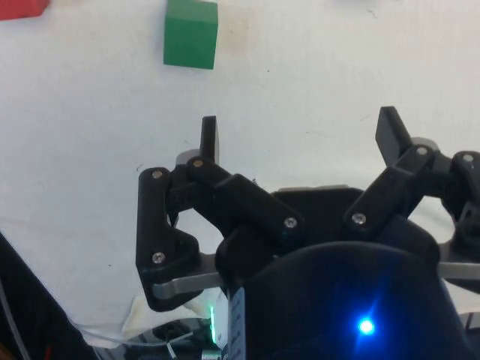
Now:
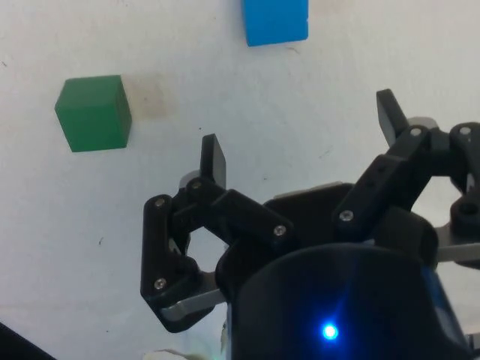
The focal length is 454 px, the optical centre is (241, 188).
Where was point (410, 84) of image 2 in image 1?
[456, 68]
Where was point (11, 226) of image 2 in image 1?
[57, 135]
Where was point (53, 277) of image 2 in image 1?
[78, 197]
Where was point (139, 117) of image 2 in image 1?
[219, 48]
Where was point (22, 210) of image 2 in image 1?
[75, 120]
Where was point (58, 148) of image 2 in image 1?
[134, 63]
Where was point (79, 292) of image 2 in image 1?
[97, 218]
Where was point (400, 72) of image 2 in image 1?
[452, 55]
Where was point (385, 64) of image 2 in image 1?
[442, 45]
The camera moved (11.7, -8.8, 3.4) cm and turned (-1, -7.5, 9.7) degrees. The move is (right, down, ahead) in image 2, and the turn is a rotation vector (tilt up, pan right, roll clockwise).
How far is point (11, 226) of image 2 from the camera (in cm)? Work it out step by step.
Same point in image 1: (57, 135)
Lens distortion: small
With the camera's turn undone = (57, 135) rotated by (1, 7.5, -9.7) degrees = (116, 155)
Shift in x = 116 - 11 = 105 px
Pixels from centre = 116 - 241 = -125 px
Depth = (focal length · move right - pixels from centre · move ahead) / shift = (454 · 11.7 - (-125) · 3.4) / 105 = (5311.8 - (-425)) / 105 = 5736.8 / 105 = 54.6 cm
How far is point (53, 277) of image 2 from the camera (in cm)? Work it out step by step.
Same point in image 1: (78, 197)
Lens distortion: small
With the camera's turn undone = (78, 197) rotated by (1, 7.5, -9.7) degrees = (145, 210)
Shift in x = 145 - 53 = 92 px
Pixels from centre = 145 - 241 = -96 px
Depth = (focal length · move right - pixels from centre · move ahead) / shift = (454 · 11.7 - (-96) · 3.4) / 92 = (5311.8 - (-326.4)) / 92 = 5638.2 / 92 = 61.3 cm
